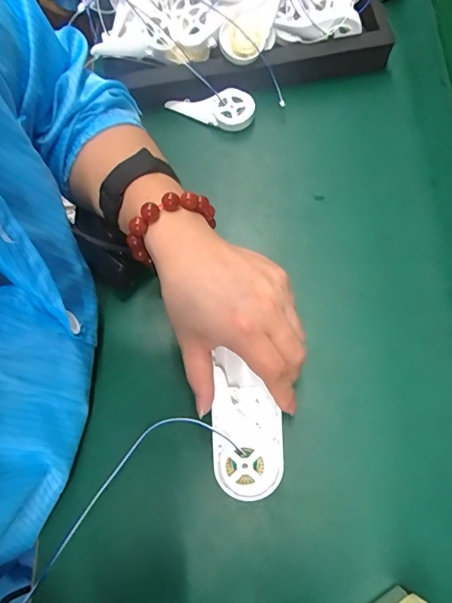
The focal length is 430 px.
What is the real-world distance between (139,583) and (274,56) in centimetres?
50.0

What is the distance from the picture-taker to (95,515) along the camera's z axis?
34.7 centimetres

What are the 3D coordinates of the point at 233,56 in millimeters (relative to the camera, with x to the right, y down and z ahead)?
(7, -247, 438)

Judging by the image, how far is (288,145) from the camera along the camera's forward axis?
44.6 centimetres

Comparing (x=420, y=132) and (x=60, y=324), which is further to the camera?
(x=420, y=132)

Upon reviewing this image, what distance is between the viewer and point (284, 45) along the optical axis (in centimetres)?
46.1

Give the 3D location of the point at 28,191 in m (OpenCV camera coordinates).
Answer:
(-0.123, -0.068, 0.270)

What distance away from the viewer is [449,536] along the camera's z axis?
0.323 metres

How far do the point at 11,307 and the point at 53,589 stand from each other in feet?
0.706

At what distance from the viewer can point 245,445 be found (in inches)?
12.66

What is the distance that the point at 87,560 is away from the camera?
33.5cm

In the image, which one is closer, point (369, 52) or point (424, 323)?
point (424, 323)

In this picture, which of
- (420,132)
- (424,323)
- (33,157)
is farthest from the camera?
(420,132)

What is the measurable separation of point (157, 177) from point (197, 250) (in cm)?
7.7

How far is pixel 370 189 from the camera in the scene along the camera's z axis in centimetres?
42.3

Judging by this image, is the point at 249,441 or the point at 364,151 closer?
the point at 249,441

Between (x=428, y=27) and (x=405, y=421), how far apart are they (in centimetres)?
42.7

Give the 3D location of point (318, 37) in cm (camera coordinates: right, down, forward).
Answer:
(9.5, -27.1, 44.6)

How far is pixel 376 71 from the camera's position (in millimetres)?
463

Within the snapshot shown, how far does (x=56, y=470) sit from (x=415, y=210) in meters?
0.383

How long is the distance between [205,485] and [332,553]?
0.107 meters

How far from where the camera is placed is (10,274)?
26.1 centimetres

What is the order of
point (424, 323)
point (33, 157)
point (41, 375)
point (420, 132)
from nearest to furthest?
1. point (33, 157)
2. point (41, 375)
3. point (424, 323)
4. point (420, 132)
